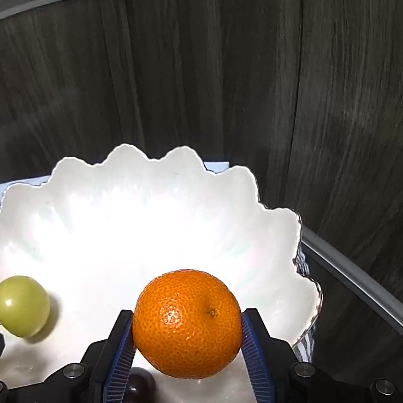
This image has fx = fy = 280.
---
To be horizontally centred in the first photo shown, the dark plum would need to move right.
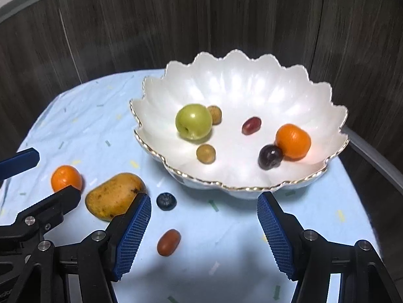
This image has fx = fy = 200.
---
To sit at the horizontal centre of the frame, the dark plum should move left.
